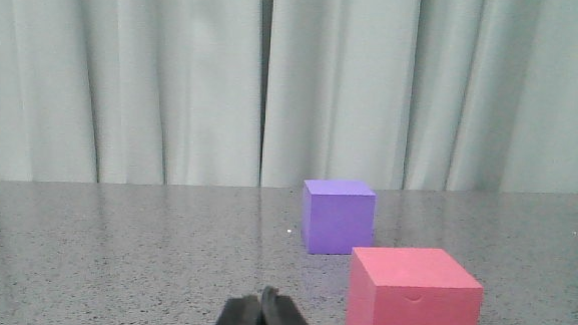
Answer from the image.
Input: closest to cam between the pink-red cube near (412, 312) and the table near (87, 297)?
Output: The pink-red cube.
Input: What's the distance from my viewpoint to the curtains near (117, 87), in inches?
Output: 26.9 in.
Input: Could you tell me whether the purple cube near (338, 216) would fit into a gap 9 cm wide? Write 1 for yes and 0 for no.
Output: 1
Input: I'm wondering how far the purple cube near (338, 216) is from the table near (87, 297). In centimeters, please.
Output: 23.1 cm.
